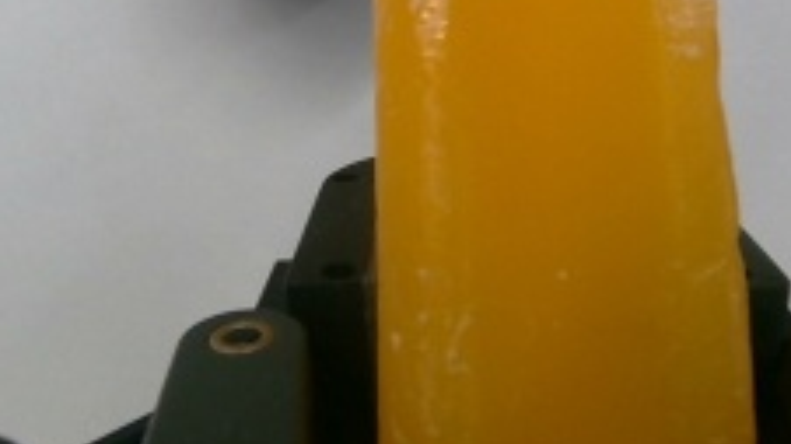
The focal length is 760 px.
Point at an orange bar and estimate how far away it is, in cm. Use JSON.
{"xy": [565, 400], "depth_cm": 7.0}
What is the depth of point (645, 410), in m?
0.071
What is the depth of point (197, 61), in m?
0.244
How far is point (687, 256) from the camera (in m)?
0.073
